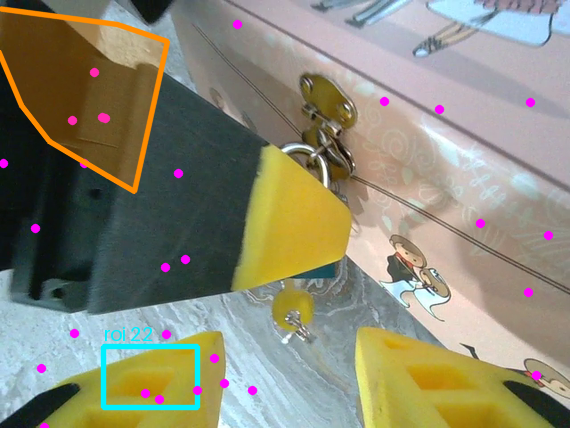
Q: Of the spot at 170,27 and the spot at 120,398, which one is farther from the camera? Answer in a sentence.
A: The spot at 170,27 is deeper.
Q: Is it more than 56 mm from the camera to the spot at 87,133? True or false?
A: True.
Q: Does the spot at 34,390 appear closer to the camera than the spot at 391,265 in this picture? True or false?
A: False.
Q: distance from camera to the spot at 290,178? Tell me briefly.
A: Estimated at 86 mm.
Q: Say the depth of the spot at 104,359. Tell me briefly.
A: Close to 249 mm.
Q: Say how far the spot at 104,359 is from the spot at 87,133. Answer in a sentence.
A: The distance is about 227 mm.
